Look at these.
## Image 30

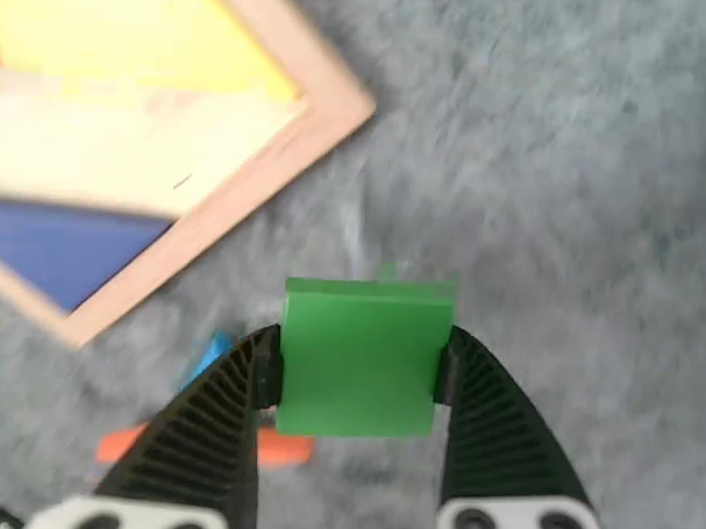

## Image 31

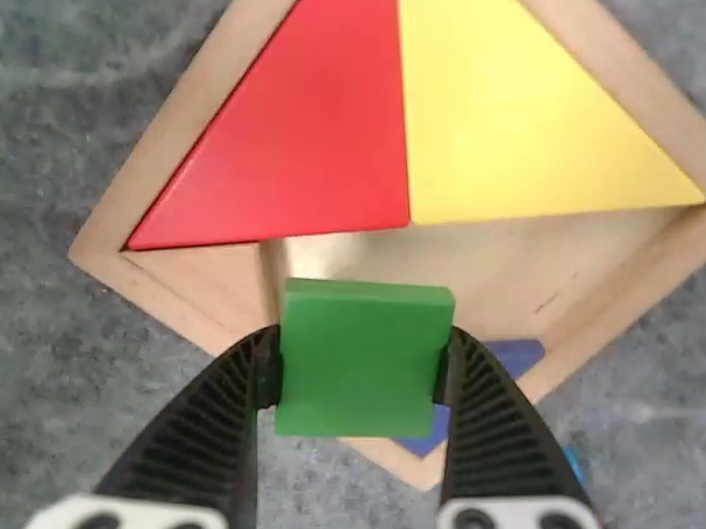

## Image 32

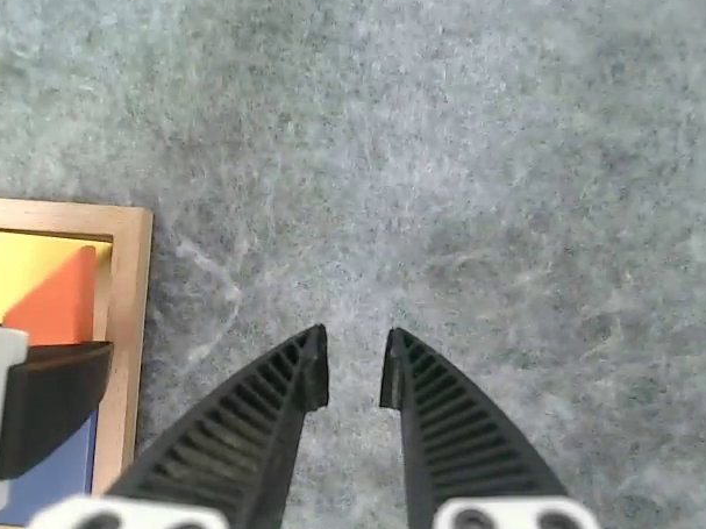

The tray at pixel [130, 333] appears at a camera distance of 0.186 m.
